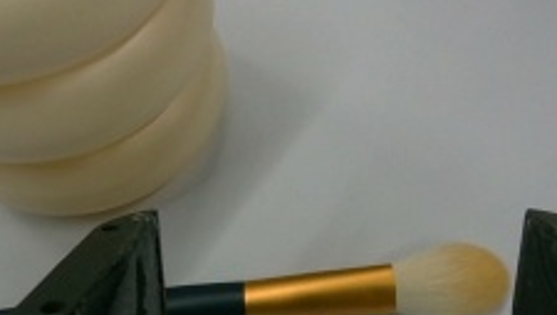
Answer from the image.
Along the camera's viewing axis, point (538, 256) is 9 cm out.
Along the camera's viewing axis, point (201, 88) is 18 cm out.
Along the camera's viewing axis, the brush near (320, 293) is 16 cm out.
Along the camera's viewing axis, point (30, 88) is 13 cm out.
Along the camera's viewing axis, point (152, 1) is 13 cm out.
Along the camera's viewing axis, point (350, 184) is 19 cm out.
